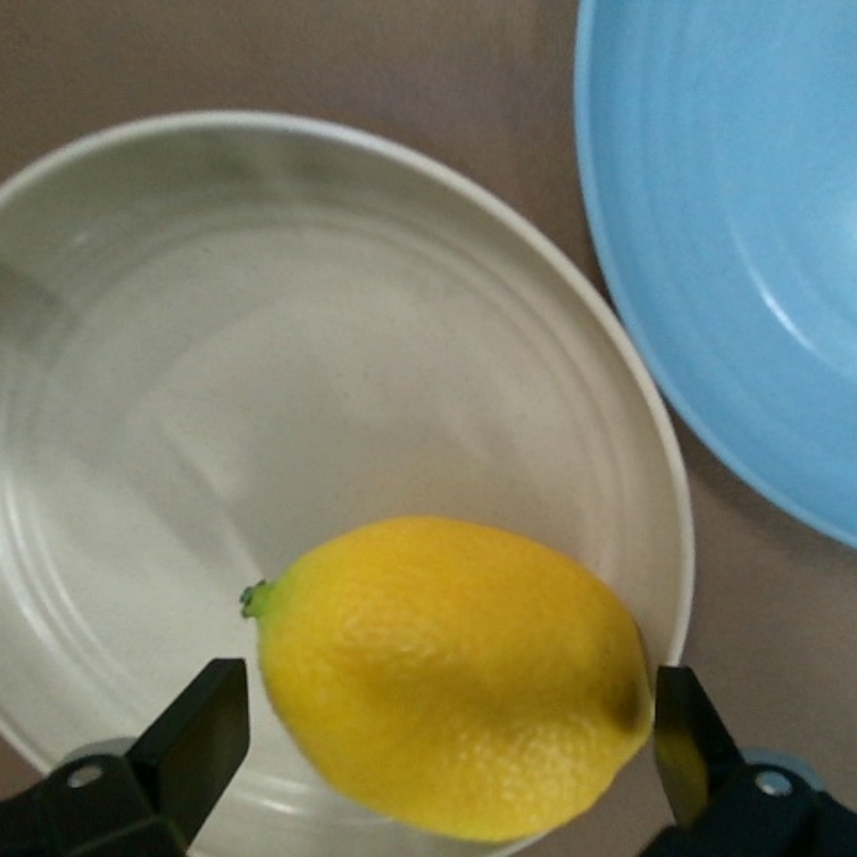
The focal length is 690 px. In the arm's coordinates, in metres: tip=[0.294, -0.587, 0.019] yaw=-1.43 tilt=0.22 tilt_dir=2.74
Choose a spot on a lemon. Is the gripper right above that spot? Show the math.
Lemon: at (459, 675)
Spot straight below the gripper: (453, 697)
Offset right in the image ≈ 0.007 m
Offset up in the image ≈ 0.025 m
Image right, in the arm's axes = (cos(yaw), sin(yaw)) = (cos(-1.43), sin(-1.43)) = (0.140, -0.990)
Image up, in the arm's axes = (-sin(yaw), cos(yaw)) = (0.990, 0.140)
Move = offset right · image right + offset up · image up = 0.007 · (0.140, -0.990) + 0.025 · (0.990, 0.140) = (0.026, -0.003) m
Target = tip + move = (0.294, -0.587) + (0.026, -0.003) = (0.320, -0.590) m
Distance to move = √(0.026² + (-0.003)²) = 0.026 m
Lined up (within 0.02 m)? 0.026 ≥ 0.02, so no
